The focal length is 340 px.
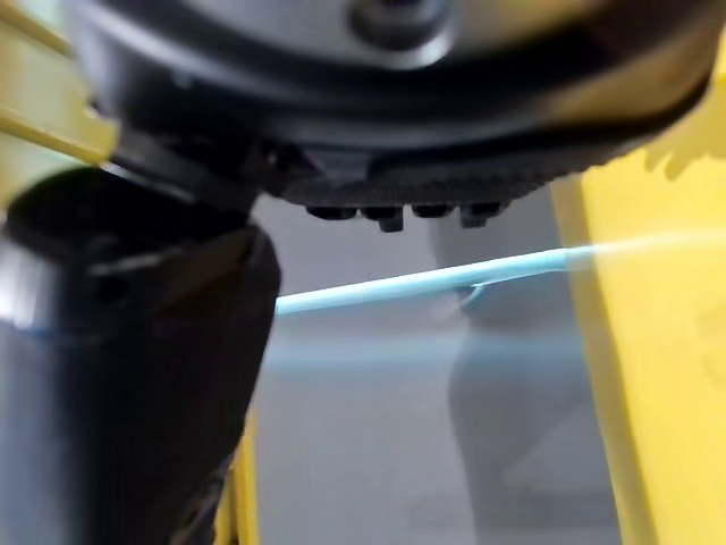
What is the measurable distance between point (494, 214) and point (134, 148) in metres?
0.072

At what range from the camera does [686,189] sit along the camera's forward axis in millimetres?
191

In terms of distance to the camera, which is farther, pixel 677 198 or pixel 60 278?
pixel 677 198

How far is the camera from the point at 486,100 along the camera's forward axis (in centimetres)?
4.8

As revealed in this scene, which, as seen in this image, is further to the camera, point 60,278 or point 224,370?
point 224,370

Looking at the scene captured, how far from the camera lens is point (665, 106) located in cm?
4.9

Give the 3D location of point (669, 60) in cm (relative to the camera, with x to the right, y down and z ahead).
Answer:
(4.0, -2.9, 4.5)

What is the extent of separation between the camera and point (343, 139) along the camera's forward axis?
0.173 feet

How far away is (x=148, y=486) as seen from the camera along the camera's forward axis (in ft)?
0.183

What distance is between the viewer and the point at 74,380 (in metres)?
0.044

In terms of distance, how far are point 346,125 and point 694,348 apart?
258 mm

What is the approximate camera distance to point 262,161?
5.7 centimetres

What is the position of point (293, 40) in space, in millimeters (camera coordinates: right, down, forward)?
(-10, -31, 44)

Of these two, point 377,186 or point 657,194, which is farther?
point 657,194

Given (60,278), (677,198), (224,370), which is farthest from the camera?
(677,198)

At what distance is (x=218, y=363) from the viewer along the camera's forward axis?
62mm

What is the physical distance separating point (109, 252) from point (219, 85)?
0.026 metres

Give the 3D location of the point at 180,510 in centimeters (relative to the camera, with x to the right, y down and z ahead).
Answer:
(-3.6, 4.4, 6.6)

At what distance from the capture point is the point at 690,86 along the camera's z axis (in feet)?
0.158

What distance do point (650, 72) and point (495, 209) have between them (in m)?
0.037

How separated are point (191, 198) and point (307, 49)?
2.9 centimetres

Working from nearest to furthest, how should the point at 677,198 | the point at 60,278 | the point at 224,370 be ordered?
the point at 60,278 < the point at 224,370 < the point at 677,198
